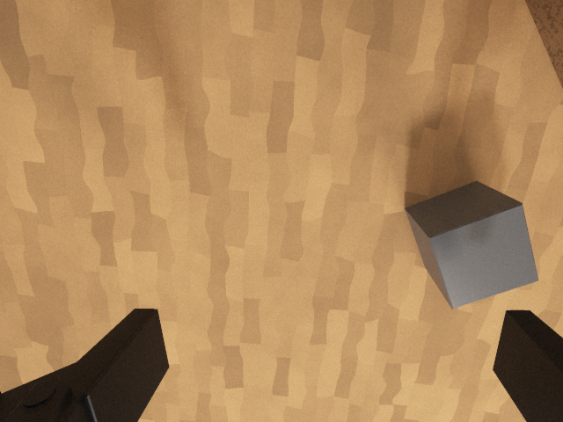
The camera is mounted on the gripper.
<question>Give the depth of the block seen at (473, 243) relative to the camera.
(A) 4 inches (B) 6 inches (C) 2 inches (D) 11 inches</question>
<answer>(A)</answer>
<question>Is the distance from the camera to point (106, 202) smaller than the distance from the camera to point (473, 122)?
(A) No (B) Yes</question>
<answer>(A)</answer>
<question>how far between point (148, 90) and the block seen at (473, 243)</question>
<answer>5 inches</answer>
<question>Tell me how far into the scene point (263, 85) sits, measured from the camera.
(A) 5 inches (B) 18 inches (C) 9 inches</question>
<answer>(A)</answer>
<question>What depth does the camera see point (217, 26) at?
(A) 4 inches (B) 7 inches (C) 2 inches (D) 3 inches</question>
<answer>(A)</answer>
<question>Estimate depth: point (148, 90).
(A) 3 inches (B) 5 inches (C) 1 inch (D) 2 inches</question>
<answer>(B)</answer>
<question>Which of point (488, 282) or point (398, 342) is the shorter distance from the camera?
(A) point (488, 282) (B) point (398, 342)</question>
<answer>(A)</answer>
